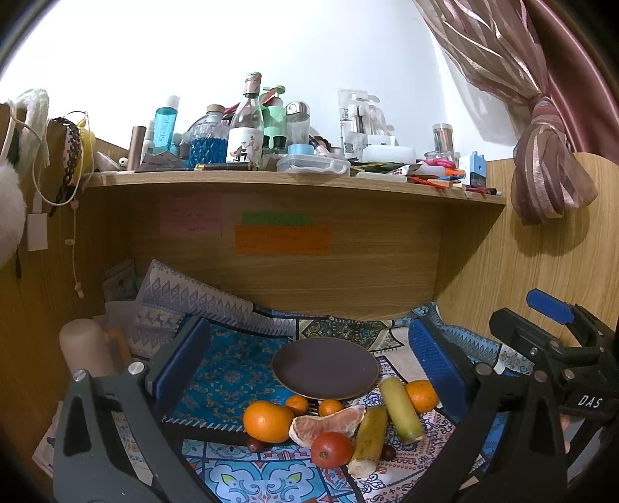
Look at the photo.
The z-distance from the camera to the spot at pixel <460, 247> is 50.1 centimetres.
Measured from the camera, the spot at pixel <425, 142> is 55.1 centimetres away.
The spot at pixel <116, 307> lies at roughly 33.3 centimetres from the camera.
